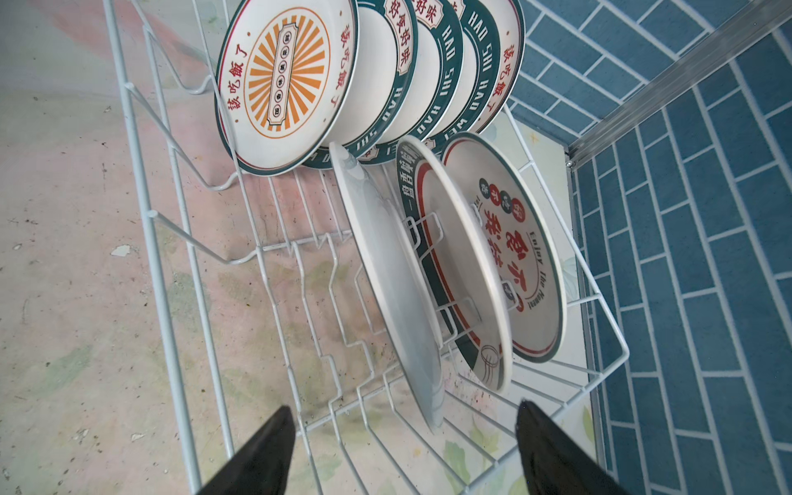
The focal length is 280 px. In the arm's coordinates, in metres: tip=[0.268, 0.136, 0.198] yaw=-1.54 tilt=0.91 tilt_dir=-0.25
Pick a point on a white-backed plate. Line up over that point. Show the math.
White-backed plate: pixel (491, 182)
Where the gripper would land: (329, 396)
Error right in the picture ≈ 0.086 m
Error up in the picture ≈ 0.138 m
Picture right, in the arm's axes = (cos(yaw), sin(yaw)) = (cos(-1.54), sin(-1.54)) = (0.031, -1.000)
Picture up, in the arm's axes = (-sin(yaw), cos(yaw)) = (1.000, 0.031)
Move = error right × picture right + error up × picture up = 0.086 × (0.031, -1.000) + 0.138 × (1.000, 0.031) = (0.141, -0.082) m
Goal = tip + move = (0.268, 0.136) + (0.141, -0.082) = (0.409, 0.054) m
Distance to move = √(0.141² + (-0.082)²) = 0.163 m
Lined up already (within 0.02 m)? 0.163 ≥ 0.02, so no
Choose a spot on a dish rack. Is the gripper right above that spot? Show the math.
Dish rack: pixel (380, 382)
Where the gripper would land: (329, 396)
Error right in the picture ≈ 0.050 m
Error up in the picture ≈ 0.010 m
Picture right, in the arm's axes = (cos(yaw), sin(yaw)) = (cos(-1.54), sin(-1.54)) = (0.031, -1.000)
Picture up, in the arm's axes = (-sin(yaw), cos(yaw)) = (1.000, 0.031)
Move = error right × picture right + error up × picture up = 0.050 × (0.031, -1.000) + 0.010 × (1.000, 0.031) = (0.012, -0.050) m
Goal = tip + move = (0.268, 0.136) + (0.012, -0.050) = (0.280, 0.086) m
Distance to move = √(0.012² + (-0.050)²) = 0.051 m
Lined up (within 0.02 m)? 0.051 ≥ 0.02, so no
